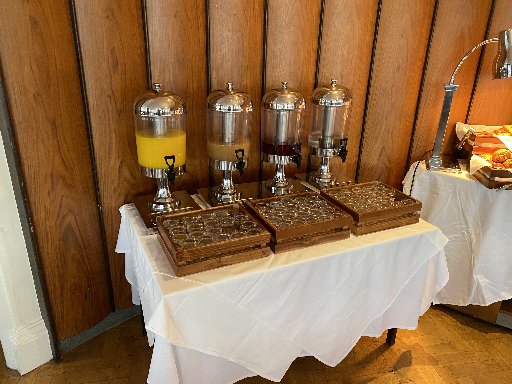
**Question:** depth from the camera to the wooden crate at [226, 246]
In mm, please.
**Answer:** The wooden crate at [226, 246] sits about 1761 millimetres away.

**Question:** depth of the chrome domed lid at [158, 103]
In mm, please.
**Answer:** The chrome domed lid at [158, 103] sits about 1951 millimetres away.

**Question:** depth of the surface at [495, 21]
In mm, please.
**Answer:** The surface at [495, 21] sits about 2650 millimetres away.

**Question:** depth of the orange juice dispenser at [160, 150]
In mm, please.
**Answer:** The orange juice dispenser at [160, 150] sits about 2034 millimetres away.

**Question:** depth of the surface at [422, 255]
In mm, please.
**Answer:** The surface at [422, 255] sits about 2073 millimetres away.

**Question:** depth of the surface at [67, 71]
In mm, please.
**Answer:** The surface at [67, 71] sits about 1994 millimetres away.

